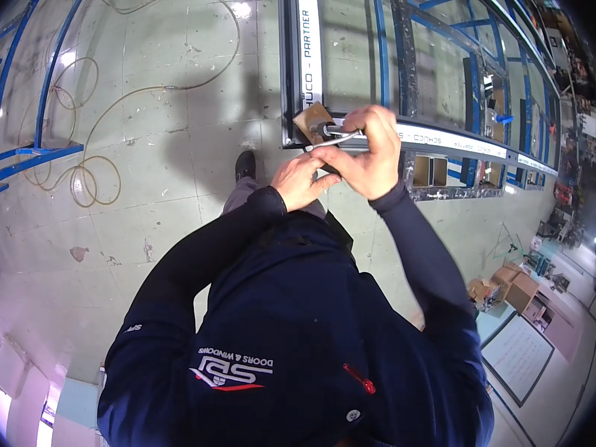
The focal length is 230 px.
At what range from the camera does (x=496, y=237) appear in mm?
2536

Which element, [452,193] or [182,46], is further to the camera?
[182,46]

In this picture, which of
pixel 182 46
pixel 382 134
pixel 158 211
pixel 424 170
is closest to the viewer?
pixel 382 134

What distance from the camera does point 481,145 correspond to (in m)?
0.588

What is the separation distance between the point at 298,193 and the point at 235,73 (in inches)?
41.96

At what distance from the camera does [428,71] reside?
1.295 m

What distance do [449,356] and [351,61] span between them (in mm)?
1519

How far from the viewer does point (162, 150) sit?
1060mm

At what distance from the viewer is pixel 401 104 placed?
0.537 metres

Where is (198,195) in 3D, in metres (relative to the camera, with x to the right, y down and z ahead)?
(-0.575, -0.163, 1.240)

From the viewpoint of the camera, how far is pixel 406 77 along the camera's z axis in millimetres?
488

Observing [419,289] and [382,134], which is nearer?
[382,134]

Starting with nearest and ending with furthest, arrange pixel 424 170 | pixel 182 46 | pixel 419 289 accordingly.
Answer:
1. pixel 419 289
2. pixel 424 170
3. pixel 182 46

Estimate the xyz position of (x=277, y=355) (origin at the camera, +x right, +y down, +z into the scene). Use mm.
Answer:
(-16, 111, 170)

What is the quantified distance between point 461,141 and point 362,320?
0.645m

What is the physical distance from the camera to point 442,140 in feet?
1.691

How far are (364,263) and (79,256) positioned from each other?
223.6 cm

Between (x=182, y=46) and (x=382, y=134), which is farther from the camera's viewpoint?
(x=182, y=46)

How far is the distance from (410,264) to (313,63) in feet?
1.318

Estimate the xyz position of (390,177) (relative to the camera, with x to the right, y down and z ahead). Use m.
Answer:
(0.116, -0.057, 0.267)

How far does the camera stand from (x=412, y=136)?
0.483m

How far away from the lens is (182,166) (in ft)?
3.729

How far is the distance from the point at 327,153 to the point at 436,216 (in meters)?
2.079
